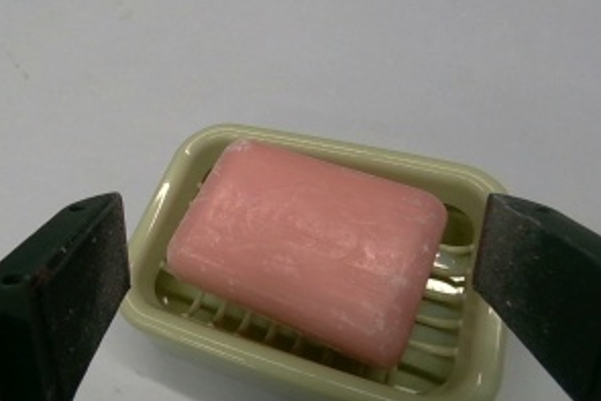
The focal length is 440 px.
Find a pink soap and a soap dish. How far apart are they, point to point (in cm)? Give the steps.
Pink soap: at (304, 239), depth ≈ 13.1 cm
Soap dish: at (418, 399), depth ≈ 11.7 cm
Offset in the image plane ≈ 5.1 cm
Depth offset = 13.1 - 11.7 = 1.4 cm
Total distance = √(offset in the image plane² + depth offset²) = √(5.1² + 1.4²) = 5.3 cm
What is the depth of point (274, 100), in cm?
21.9
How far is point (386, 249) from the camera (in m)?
0.126
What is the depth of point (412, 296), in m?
0.122
